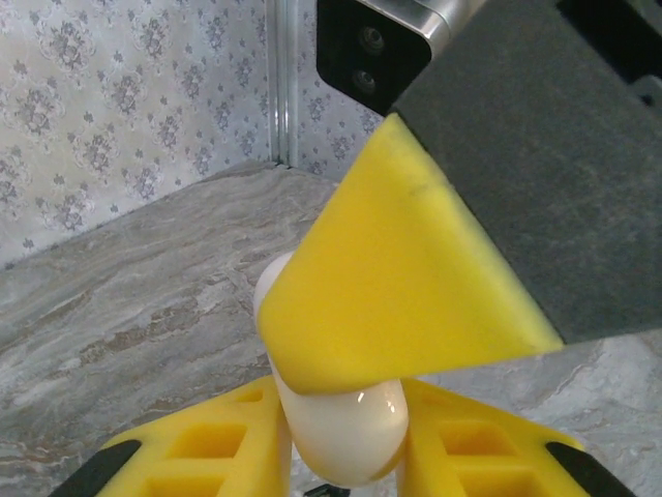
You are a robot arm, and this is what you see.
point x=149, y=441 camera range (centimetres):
6
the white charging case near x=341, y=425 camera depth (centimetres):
6
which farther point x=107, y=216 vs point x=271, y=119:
point x=271, y=119
